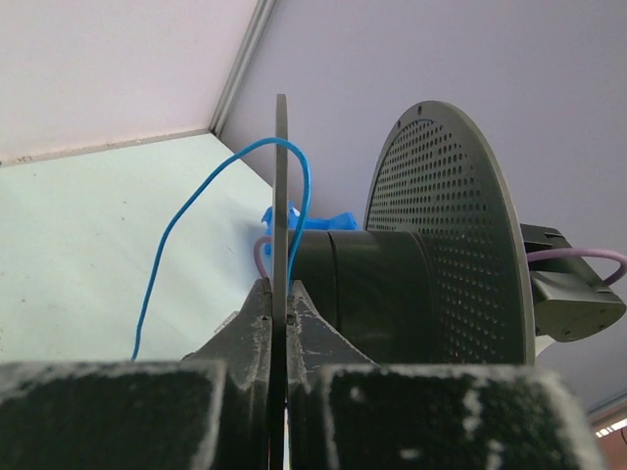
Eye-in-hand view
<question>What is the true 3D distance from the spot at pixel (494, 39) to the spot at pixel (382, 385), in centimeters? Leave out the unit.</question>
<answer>83.4</answer>
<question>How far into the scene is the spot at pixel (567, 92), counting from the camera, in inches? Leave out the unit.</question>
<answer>27.8</answer>
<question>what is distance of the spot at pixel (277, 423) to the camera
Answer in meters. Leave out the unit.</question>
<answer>0.089</answer>
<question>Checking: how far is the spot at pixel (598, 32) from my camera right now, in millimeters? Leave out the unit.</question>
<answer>662</answer>
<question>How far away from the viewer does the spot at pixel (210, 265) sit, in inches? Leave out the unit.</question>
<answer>27.9</answer>
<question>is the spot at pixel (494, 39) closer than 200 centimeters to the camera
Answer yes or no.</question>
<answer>Yes.</answer>
